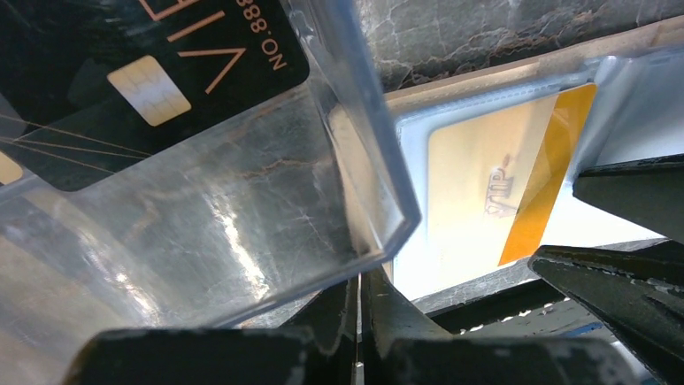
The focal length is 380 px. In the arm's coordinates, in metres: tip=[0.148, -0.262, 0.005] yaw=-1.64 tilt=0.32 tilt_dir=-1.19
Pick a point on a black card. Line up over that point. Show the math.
Black card: pixel (120, 74)
Spot straight below the gripper: (359, 258)
Gap right in the picture: about -0.047 m
Gap up in the picture: about 0.089 m
Picture right, in the arm's axes = (cos(yaw), sin(yaw)) = (cos(-1.64), sin(-1.64)) = (-0.069, -0.998)
Picture up, in the arm's axes = (-sin(yaw), cos(yaw)) = (0.998, -0.069)
Move = gap right * picture right + gap up * picture up = -0.047 * (-0.069, -0.998) + 0.089 * (0.998, -0.069) = (0.092, 0.041) m
Goal = tip + move = (0.148, -0.262) + (0.092, 0.041) = (0.240, -0.221) m
Distance to move = sqrt(0.092^2 + 0.041^2) = 0.101 m
Lined up before moving (within 0.02 m)? 0.101 >= 0.02, so no
